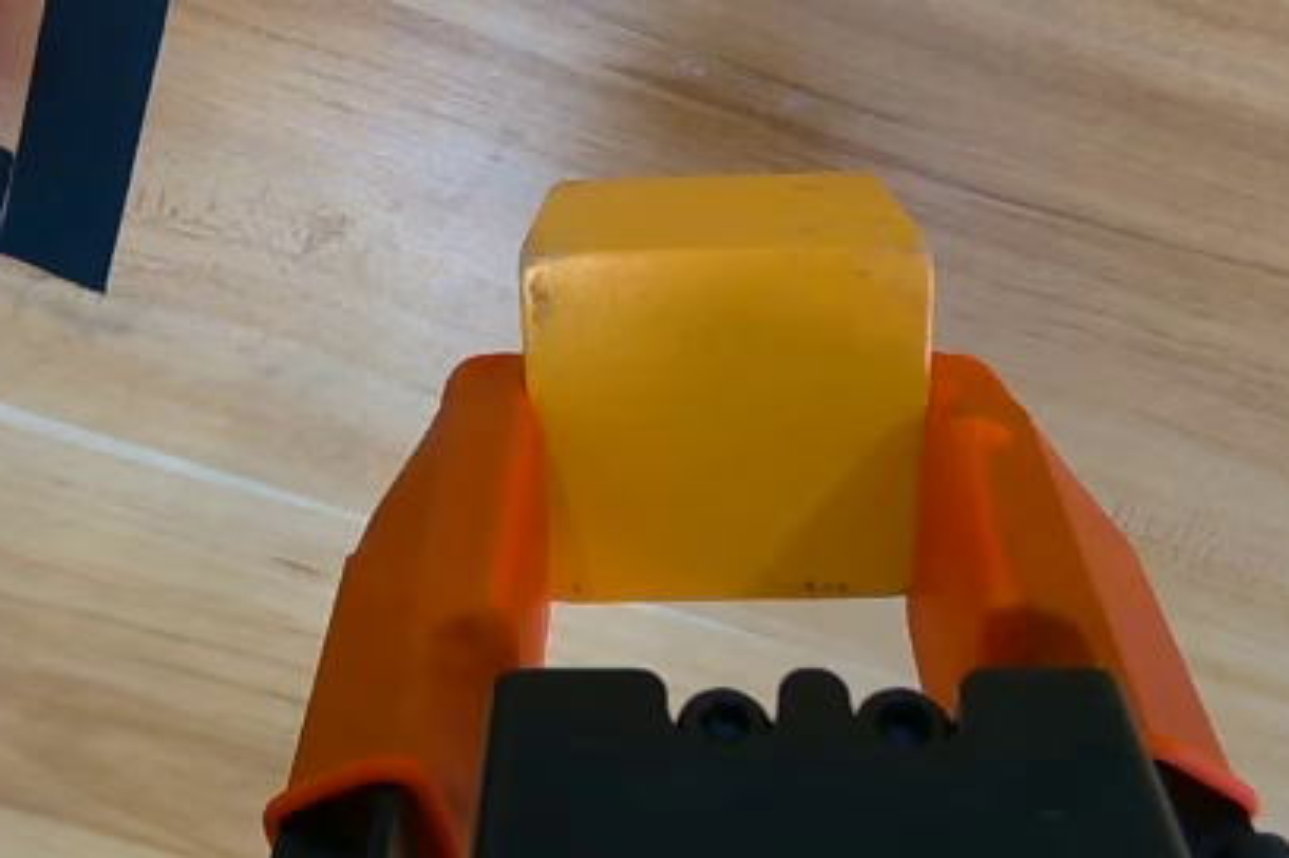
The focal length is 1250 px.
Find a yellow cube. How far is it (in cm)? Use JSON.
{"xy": [723, 327], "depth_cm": 12.5}
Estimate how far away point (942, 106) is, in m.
0.212
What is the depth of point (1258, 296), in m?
0.223
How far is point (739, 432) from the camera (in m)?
0.129
